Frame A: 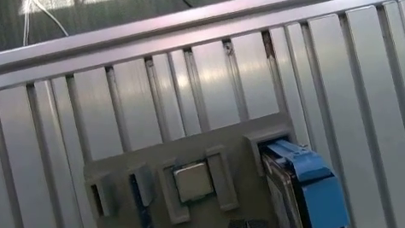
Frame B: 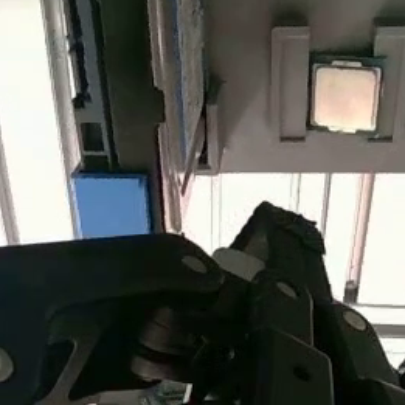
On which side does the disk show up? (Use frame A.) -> right
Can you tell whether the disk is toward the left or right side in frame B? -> left
